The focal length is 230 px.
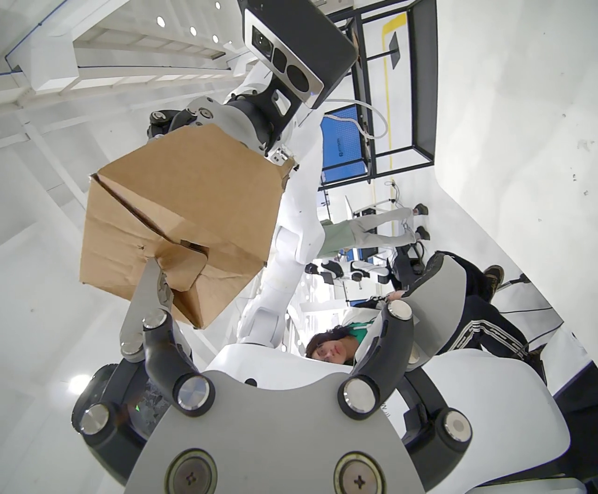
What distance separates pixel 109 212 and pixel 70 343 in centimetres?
389.1

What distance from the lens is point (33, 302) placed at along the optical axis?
98.08 inches

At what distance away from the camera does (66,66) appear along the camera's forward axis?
7.854ft

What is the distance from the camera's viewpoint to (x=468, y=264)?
3.201 ft

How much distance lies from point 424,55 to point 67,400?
15.230 ft

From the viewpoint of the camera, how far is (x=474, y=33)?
28.4 cm

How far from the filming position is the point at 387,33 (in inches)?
65.06

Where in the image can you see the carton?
(186, 205)

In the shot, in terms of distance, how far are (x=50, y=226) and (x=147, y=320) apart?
3.80m

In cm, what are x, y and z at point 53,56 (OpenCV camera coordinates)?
(-253.9, -207.6, 228.3)

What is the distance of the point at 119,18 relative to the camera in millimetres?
2965

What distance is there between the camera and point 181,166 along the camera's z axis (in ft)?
0.38

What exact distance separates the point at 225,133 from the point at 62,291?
3.76 metres

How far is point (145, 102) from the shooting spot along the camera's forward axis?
3.78 metres

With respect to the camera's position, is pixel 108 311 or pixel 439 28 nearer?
pixel 439 28

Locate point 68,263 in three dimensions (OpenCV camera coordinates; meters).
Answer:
(-2.679, 0.279, 2.816)

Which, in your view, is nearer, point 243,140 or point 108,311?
point 243,140

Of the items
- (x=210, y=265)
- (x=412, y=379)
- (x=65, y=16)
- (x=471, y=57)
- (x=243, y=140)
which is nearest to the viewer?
(x=412, y=379)
